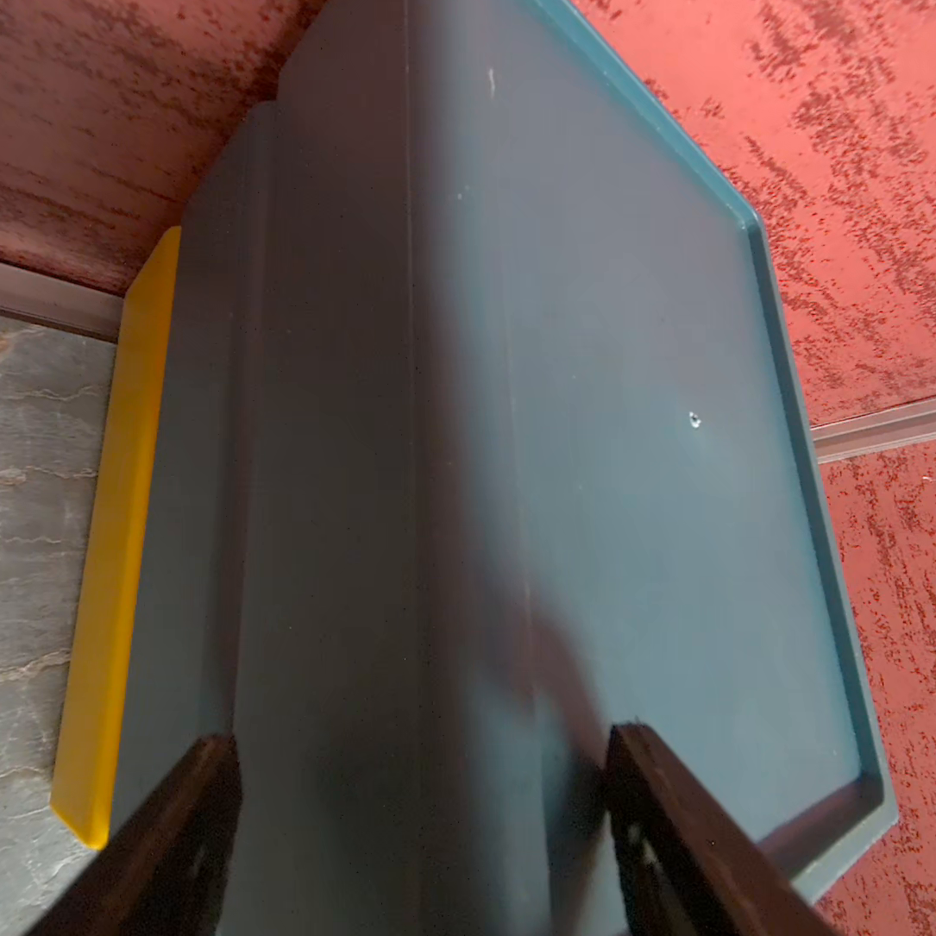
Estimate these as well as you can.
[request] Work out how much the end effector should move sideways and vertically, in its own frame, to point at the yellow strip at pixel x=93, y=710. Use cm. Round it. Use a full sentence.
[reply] In gripper coordinates, pointing the fingers straight at the yellow strip at pixel x=93, y=710 calls for a shift of 11 cm left and 8 cm down.
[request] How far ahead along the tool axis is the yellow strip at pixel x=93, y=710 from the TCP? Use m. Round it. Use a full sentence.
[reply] The forward offset of the yellow strip at pixel x=93, y=710 from the gripper's fingertips along the gripper's pointing direction is 0.07 m.
